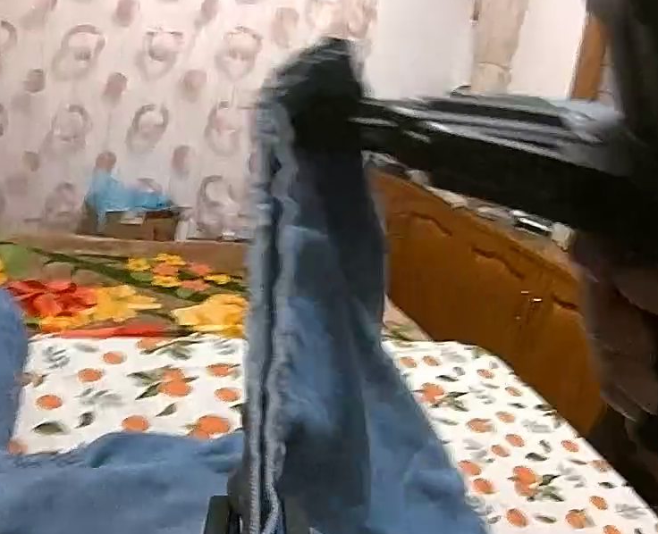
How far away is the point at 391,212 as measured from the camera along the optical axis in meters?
2.305

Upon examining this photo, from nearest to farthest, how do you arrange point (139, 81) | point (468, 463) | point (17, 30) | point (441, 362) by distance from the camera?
1. point (468, 463)
2. point (441, 362)
3. point (17, 30)
4. point (139, 81)

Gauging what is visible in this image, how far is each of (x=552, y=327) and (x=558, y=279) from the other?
0.471 ft

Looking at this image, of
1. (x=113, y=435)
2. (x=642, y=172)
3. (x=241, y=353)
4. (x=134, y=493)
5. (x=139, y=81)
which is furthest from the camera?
(x=139, y=81)

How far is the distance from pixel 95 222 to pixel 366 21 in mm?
1375

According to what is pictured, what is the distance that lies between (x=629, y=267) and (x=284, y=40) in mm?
2181

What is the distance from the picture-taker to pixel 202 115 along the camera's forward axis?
2092 millimetres

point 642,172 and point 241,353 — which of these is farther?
point 241,353

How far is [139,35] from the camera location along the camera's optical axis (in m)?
1.873

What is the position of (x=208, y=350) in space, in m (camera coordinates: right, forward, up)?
(-0.113, 0.510, -0.077)

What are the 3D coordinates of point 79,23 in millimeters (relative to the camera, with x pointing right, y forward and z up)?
(-857, 1758, 939)

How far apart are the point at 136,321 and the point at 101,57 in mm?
1282

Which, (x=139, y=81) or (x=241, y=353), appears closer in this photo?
(x=241, y=353)

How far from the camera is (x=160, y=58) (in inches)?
76.42

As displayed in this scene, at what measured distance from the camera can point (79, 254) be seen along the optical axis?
1.346m

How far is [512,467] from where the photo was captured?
1.521 ft

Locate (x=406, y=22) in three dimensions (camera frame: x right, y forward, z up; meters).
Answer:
(0.366, 2.313, 1.104)

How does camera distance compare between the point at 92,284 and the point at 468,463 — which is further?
the point at 92,284

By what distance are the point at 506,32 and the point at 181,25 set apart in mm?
1290

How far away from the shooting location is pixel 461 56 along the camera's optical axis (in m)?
2.486

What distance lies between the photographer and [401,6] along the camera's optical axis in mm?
2271

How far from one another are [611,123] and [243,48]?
83.84 inches

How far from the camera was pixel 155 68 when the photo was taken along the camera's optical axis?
6.390 ft
